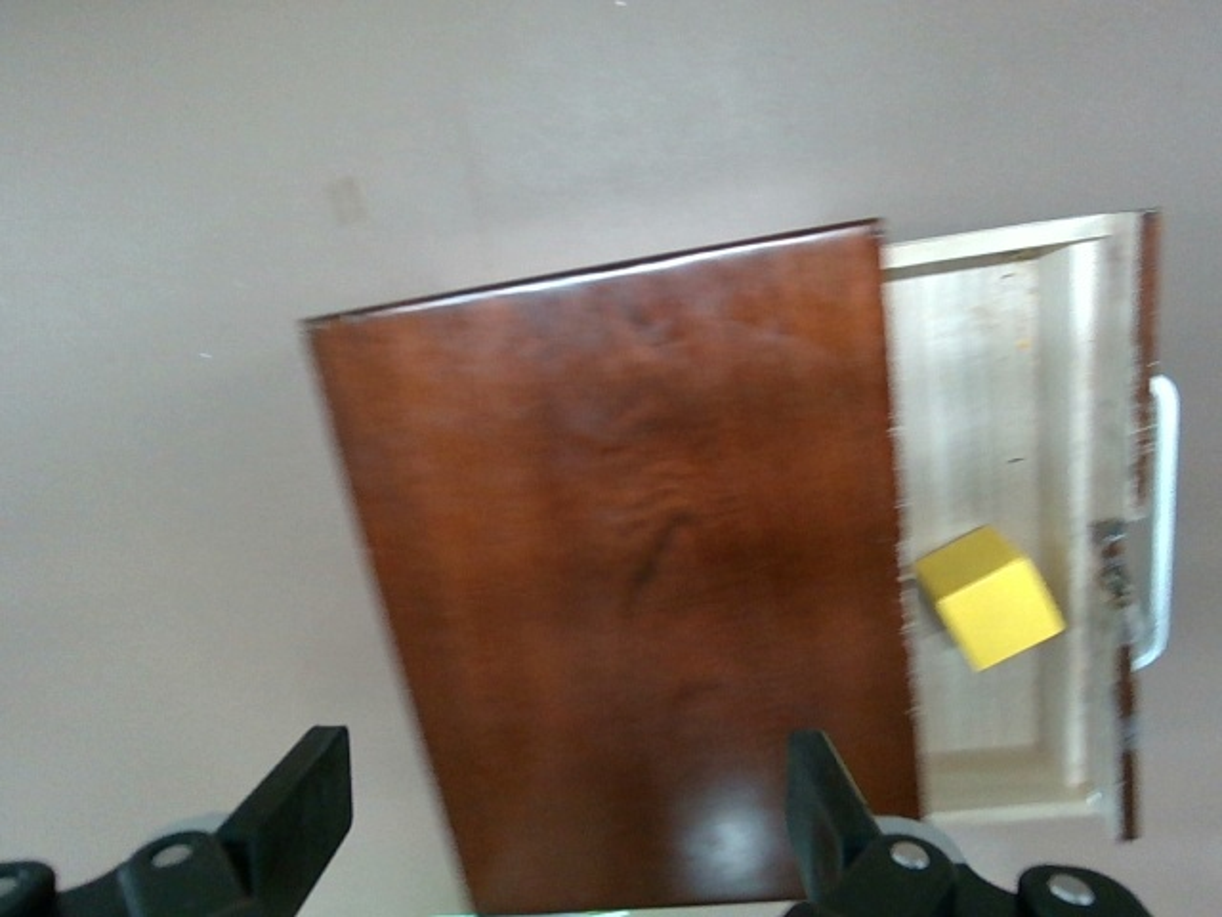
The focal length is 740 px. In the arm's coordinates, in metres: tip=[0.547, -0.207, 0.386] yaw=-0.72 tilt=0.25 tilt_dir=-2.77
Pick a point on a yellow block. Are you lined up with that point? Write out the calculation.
Yellow block: at (986, 591)
Where the gripper would land: (639, 480)
Offset right in the image ≈ 0.175 m
Offset up in the image ≈ -0.072 m
Image right, in the arm's axes = (cos(yaw), sin(yaw)) = (cos(-0.72), sin(-0.72)) = (0.752, -0.659)
Image up, in the arm's axes = (-sin(yaw), cos(yaw)) = (0.659, 0.752)
Move = offset right × image right + offset up × image up = 0.175 × (0.752, -0.659) + (-0.072) × (0.659, 0.752) = (0.084, -0.169) m
Goal = tip + move = (0.547, -0.207) + (0.084, -0.169) = (0.631, -0.376) m
Distance to move = √(0.084² + (-0.169)²) = 0.189 m
Lined up (within 0.02 m)? 0.189 ≥ 0.02, so no
